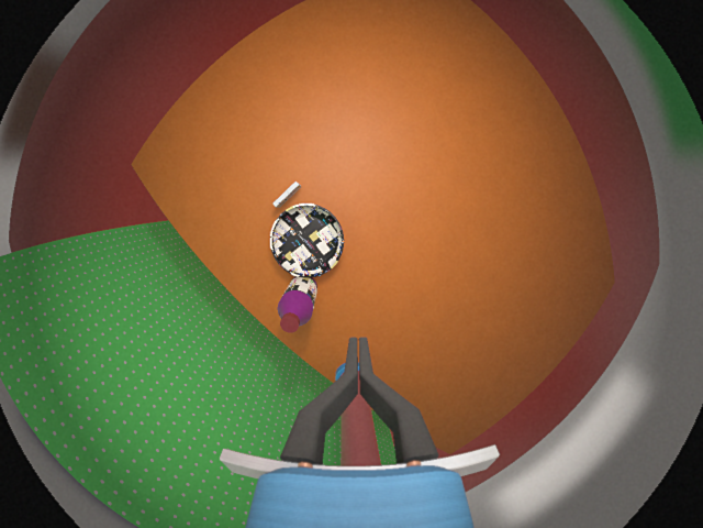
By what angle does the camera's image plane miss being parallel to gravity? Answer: about 76°
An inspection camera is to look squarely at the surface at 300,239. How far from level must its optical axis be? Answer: about 90°
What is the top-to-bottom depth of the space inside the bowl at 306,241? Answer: about 3 centimeters
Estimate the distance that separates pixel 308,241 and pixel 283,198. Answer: about 11 centimeters
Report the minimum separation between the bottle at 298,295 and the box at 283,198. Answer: about 15 centimeters
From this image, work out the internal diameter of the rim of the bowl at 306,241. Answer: about 14 centimeters
